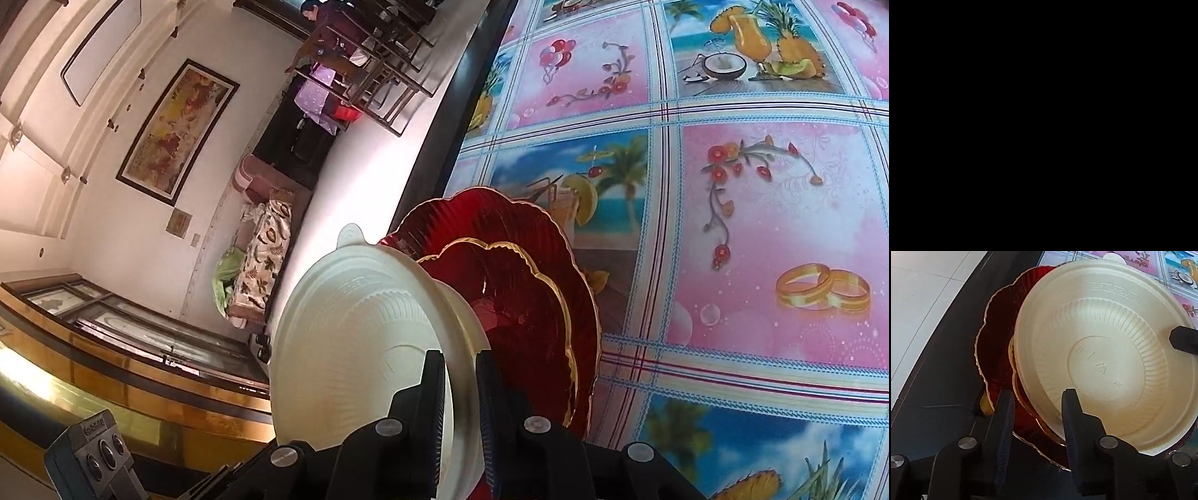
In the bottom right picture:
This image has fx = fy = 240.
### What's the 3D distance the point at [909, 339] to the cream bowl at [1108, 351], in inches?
about 43.8 in

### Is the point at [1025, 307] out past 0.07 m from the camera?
yes

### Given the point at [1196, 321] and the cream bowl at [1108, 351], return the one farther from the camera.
the point at [1196, 321]

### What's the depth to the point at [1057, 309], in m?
about 0.165 m

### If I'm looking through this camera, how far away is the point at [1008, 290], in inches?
about 7.9 in

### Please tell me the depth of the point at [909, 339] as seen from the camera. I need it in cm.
about 103.3 cm

